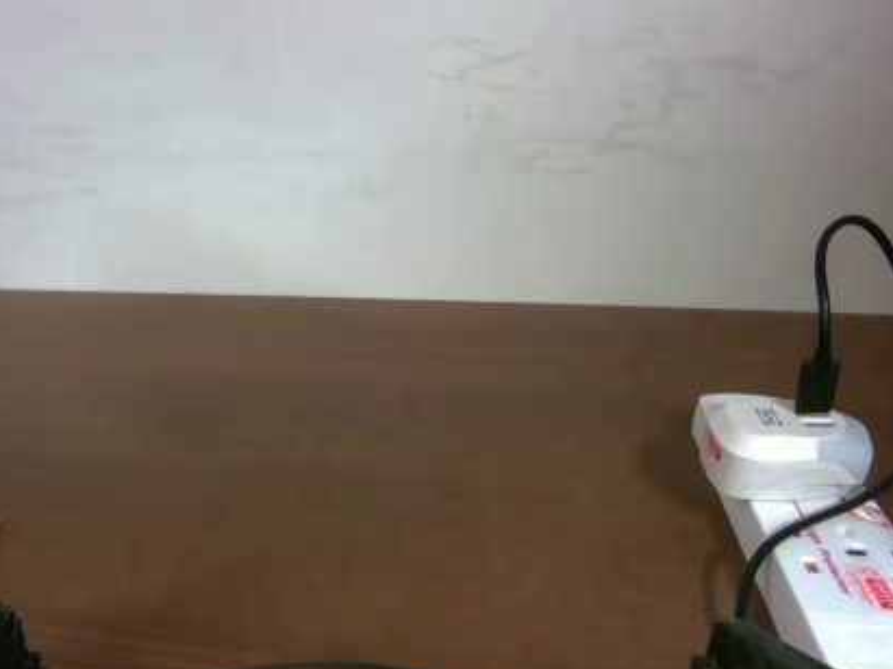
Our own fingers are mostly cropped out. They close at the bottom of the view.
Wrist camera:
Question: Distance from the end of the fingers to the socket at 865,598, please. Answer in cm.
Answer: 27.9

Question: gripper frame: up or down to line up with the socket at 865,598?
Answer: down

